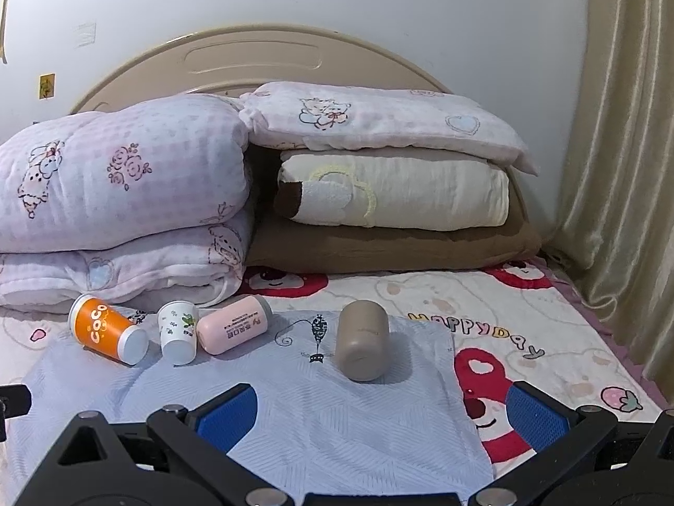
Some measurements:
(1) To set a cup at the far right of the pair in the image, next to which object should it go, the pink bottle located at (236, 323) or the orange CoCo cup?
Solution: the pink bottle
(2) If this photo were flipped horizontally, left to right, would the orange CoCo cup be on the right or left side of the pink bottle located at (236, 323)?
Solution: right
